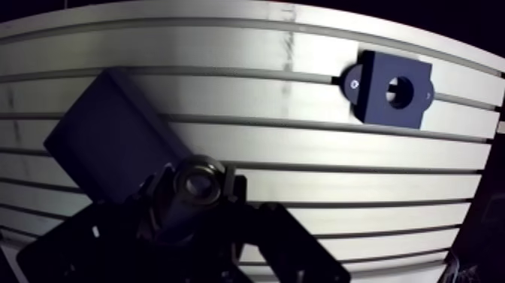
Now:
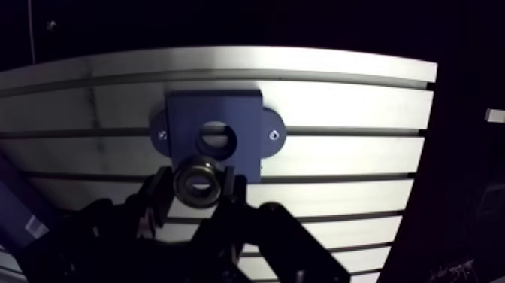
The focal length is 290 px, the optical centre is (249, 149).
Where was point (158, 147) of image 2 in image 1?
[347, 95]
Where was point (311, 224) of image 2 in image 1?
[429, 177]
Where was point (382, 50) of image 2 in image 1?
[482, 48]
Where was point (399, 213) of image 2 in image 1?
[478, 174]
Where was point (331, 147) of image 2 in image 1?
[451, 112]
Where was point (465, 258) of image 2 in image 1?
[468, 264]
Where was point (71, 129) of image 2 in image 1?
[250, 70]
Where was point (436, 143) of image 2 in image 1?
hidden
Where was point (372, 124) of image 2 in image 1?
[474, 99]
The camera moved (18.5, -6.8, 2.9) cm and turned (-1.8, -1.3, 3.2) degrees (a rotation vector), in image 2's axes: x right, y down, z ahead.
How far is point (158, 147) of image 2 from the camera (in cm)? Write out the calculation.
Match in image 1: (347, 95)
Lens distortion: too large to triangulate
Depth by eye ≈ 24.7 cm
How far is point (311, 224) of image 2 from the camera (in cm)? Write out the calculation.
Match in image 1: (429, 177)
Lens distortion: too large to triangulate
Depth by eye ≈ 30.1 cm
